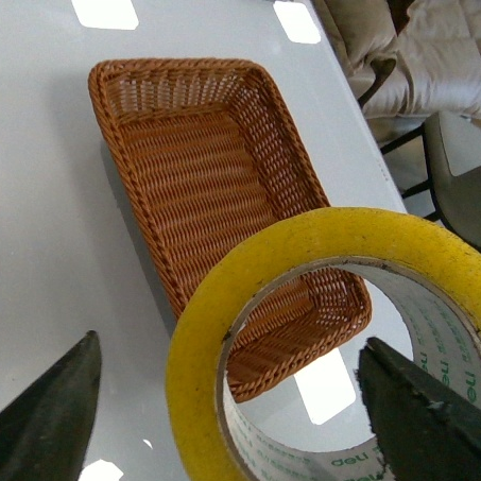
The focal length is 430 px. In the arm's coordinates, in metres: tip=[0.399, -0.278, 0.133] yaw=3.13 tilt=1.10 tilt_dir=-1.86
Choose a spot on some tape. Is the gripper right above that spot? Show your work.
Tape: pixel (200, 362)
Where the gripper would land: (191, 364)
Gap right in the picture ≈ 0.003 m
Gap up in the picture ≈ 0.001 m
Picture right, in the arm's axes = (cos(yaw), sin(yaw)) = (cos(3.13), sin(3.13)) = (-1.000, 0.012)
Picture up, in the arm's axes = (-sin(yaw), cos(yaw)) = (-0.012, -1.000)
Move = gap right × picture right + gap up × picture up = 0.003 × (-1.000, 0.012) + 0.001 × (-0.012, -1.000) = (-0.003, -0.001) m
Target = tip + move = (0.399, -0.278) + (-0.003, -0.001) = (0.396, -0.279) m
Distance to move = √((-0.003)² + (-0.001)²) = 0.003 m
Lined up (within 0.02 m)? 0.003 < 0.02, so yes
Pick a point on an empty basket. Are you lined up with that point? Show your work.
Empty basket: pixel (200, 171)
Where the gripper would land: (191, 364)
Gap right in the picture ≈ 0.136 m
Gap up in the picture ≈ 0.288 m
Picture right, in the arm's axes = (cos(yaw), sin(yaw)) = (cos(3.13), sin(3.13)) = (-1.000, 0.012)
Picture up, in the arm's axes = (-sin(yaw), cos(yaw)) = (-0.012, -1.000)
Move = gap right × picture right + gap up × picture up = 0.136 × (-1.000, 0.012) + 0.288 × (-0.012, -1.000) = (-0.139, -0.286) m
Target = tip + move = (0.399, -0.278) + (-0.139, -0.286) = (0.260, -0.564) m
Distance to move = √((-0.139)² + (-0.286)²) = 0.318 m
Lined up (within 0.02 m)? 0.318 ≥ 0.02, so no
